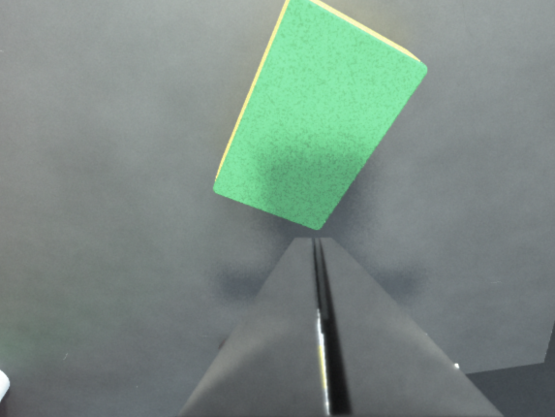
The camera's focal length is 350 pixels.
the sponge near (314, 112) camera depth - 17.4 centimeters.
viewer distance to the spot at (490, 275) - 28.9 centimeters.
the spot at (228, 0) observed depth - 17.5 centimeters.
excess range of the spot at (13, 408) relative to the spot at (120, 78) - 24.2 centimeters.
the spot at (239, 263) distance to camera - 28.5 centimeters.
